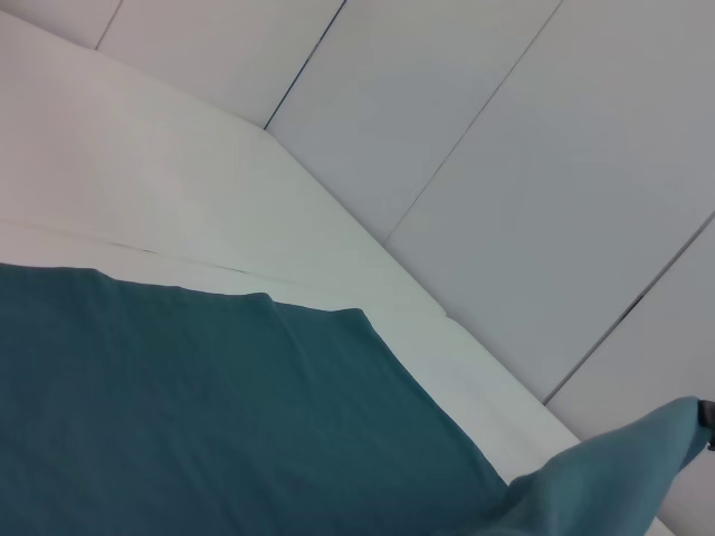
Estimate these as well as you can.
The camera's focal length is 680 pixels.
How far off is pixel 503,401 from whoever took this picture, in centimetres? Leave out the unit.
88.4
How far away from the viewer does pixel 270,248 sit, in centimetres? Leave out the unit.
82.5
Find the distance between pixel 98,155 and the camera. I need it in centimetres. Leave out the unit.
73.6
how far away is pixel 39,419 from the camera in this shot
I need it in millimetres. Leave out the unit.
362
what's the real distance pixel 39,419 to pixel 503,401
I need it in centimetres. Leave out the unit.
64.1
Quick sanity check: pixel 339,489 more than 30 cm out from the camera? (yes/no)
Yes.
